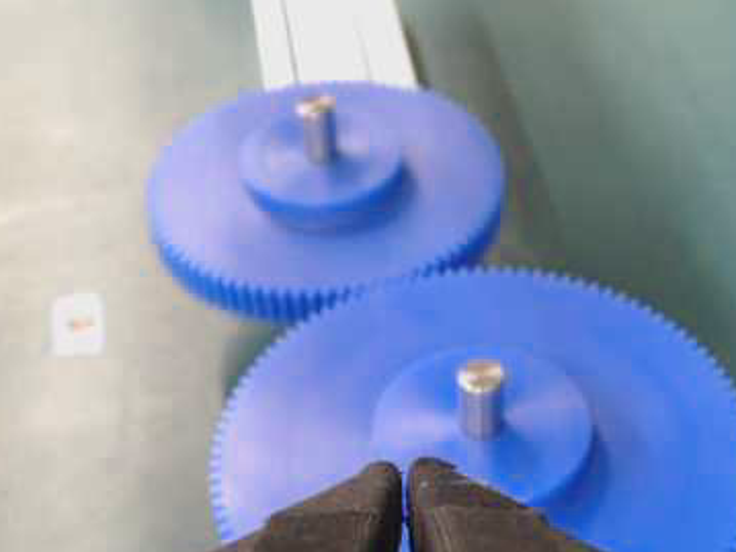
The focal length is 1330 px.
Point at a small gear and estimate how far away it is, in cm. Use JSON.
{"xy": [300, 195], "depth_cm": 42.6}
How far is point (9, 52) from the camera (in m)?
0.607
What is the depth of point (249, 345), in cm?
47.2
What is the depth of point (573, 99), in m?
0.560
